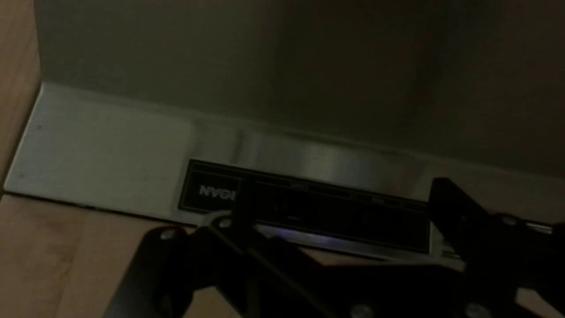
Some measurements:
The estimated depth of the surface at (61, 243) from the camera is 17.6 centimeters.
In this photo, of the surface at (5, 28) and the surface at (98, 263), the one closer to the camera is the surface at (98, 263).
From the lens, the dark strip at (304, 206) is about 18.9 centimeters away.
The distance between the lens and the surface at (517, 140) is 18.3 centimeters.
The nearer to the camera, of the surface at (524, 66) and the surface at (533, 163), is the surface at (524, 66).
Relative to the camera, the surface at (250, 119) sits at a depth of 19.6 centimeters.
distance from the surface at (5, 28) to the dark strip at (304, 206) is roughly 22.0 centimeters
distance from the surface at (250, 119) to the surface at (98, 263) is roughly 11.6 centimeters
